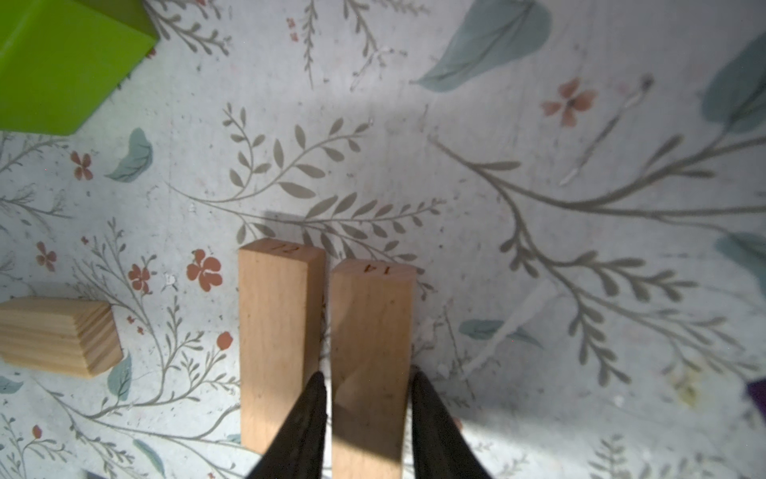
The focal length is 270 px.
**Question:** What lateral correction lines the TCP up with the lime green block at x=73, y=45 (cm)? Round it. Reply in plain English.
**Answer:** Laterally, the lime green block at x=73, y=45 lies away from the gripper tips by 9 centimeters left.

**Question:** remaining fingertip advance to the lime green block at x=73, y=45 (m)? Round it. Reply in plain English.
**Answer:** In the gripper's forward direction, the gap from the tips to the lime green block at x=73, y=45 measures 0.03 meters.

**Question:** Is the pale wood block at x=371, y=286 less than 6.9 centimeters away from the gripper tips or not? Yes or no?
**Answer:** yes

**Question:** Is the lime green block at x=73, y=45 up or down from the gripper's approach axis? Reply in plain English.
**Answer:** To aim directly at the lime green block at x=73, y=45, the end effector must shift, in its own frame, up.

